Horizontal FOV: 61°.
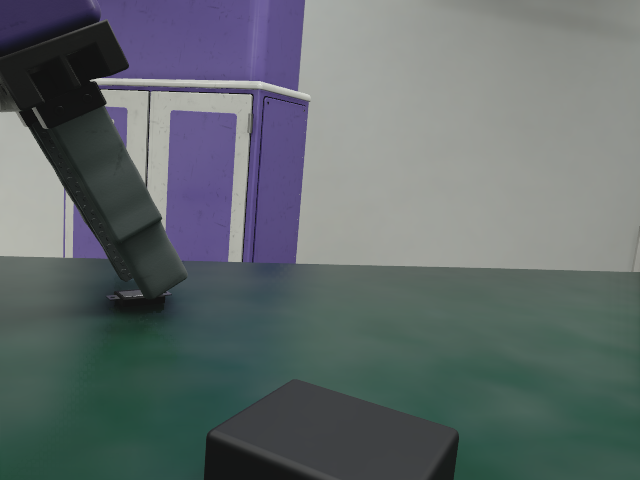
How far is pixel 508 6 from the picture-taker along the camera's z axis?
2278 mm

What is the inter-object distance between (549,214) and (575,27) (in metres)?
0.829

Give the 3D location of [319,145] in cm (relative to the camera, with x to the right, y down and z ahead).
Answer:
(-0.2, -37.5, 215.3)

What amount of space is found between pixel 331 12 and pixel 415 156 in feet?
2.174

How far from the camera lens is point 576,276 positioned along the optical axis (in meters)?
0.491

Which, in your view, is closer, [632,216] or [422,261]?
[422,261]

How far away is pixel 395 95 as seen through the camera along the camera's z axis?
7.238 feet

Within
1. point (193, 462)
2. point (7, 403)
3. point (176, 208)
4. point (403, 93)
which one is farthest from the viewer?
point (403, 93)

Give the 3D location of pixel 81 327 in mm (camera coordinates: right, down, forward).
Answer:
(-111, 41, 253)

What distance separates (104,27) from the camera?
216 millimetres

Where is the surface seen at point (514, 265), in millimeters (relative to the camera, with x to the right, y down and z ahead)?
(902, 118, 2514)

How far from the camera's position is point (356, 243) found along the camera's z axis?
7.453 ft

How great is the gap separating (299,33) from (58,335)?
0.869 meters

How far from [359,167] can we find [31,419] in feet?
6.865

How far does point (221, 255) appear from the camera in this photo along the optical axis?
963 millimetres

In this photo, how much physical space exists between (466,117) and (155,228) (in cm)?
222.1

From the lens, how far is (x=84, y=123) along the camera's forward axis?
240mm

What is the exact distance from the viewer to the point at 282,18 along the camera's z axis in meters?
0.943

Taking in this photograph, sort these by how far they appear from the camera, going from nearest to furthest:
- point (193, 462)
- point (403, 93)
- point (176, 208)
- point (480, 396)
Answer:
point (193, 462) → point (480, 396) → point (176, 208) → point (403, 93)

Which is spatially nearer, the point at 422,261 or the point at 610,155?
the point at 422,261

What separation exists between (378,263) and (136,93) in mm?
1473

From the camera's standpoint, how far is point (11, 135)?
1845 mm

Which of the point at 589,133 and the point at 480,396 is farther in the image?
the point at 589,133
